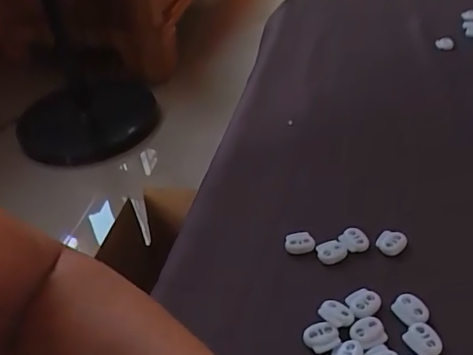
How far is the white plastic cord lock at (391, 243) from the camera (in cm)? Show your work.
Edges: (375, 243), (407, 243)
True size ≈ 2.4 cm
Apparent size = 407 - 375 = 32 px
Focal length ≈ 490 px
Distance = focal length * true size / apparent size = 490 * 2.4 / 32 = 36.8 cm
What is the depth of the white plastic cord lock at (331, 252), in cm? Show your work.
Edges: (317, 257), (345, 247)
True size ≈ 2.2 cm
Apparent size = sqrt((345 - 317)^2 + (257 - 247)^2) = 30 px
Distance = focal length * true size / apparent size = 490 * 2.2 / 30 = 35.9 cm
